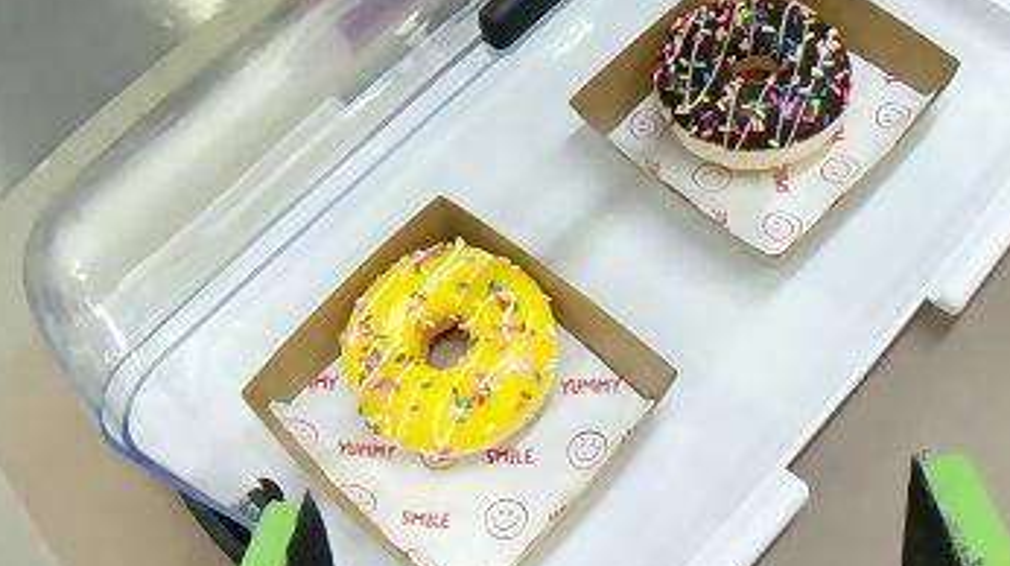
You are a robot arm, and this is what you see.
Which is horizontally closer to the left edge of the image, the sprinkled donut located at column 748, row 68 or the yellow donut located at column 462, row 409?

the yellow donut

To put the sprinkled donut located at column 748, row 68 at the image centre by turning the camera, should the camera turn left or right?

right

If the photo were flipped upside down, which of the sprinkled donut located at column 748, row 68 or the yellow donut located at column 462, row 409 would end up nearer the bottom edge?

the sprinkled donut

